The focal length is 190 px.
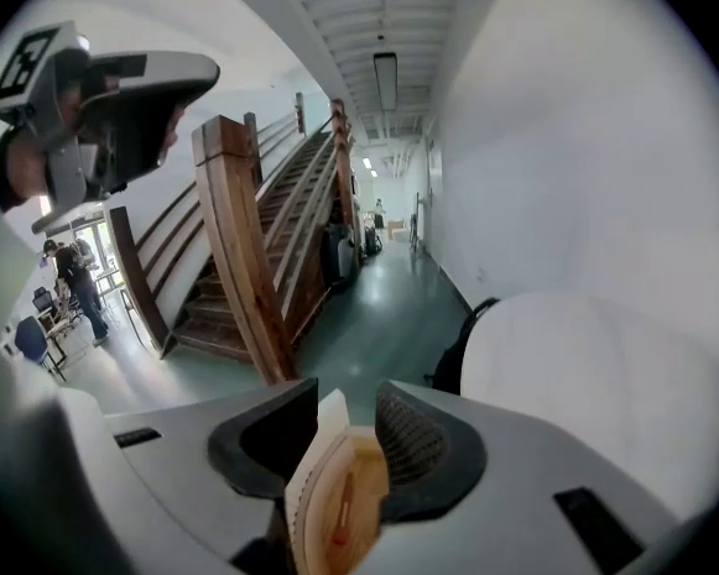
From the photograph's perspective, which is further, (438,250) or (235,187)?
(438,250)

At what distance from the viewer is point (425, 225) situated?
12.102ft

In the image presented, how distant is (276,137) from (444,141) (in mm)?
3300

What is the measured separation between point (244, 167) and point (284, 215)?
0.444 m

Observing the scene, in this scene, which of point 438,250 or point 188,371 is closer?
point 188,371

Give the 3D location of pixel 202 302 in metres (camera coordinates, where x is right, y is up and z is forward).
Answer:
(-1.549, -0.142, 1.484)

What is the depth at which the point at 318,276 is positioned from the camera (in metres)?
1.869

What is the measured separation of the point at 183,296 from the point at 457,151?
3156 millimetres

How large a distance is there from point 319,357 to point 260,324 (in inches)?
26.11

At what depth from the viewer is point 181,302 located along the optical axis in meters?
1.418

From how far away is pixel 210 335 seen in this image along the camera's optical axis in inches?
50.69

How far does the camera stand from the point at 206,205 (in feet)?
1.805

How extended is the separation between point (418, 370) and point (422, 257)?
2.619m

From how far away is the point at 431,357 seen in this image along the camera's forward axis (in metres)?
1.255

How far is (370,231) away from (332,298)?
2.276 metres

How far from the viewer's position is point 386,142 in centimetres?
349.1

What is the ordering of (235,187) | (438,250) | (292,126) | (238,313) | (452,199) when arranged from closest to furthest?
(235,187) < (238,313) < (452,199) < (438,250) < (292,126)

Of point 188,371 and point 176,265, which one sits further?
point 176,265

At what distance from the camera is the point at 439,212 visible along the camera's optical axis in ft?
8.413

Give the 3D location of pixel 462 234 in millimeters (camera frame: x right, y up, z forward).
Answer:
(1028, 531, 1718)

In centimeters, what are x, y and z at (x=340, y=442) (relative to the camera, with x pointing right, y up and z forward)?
(-2.5, -23.8, 23.5)

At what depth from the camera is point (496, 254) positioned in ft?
3.482

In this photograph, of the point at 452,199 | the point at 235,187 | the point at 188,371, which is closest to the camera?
the point at 235,187
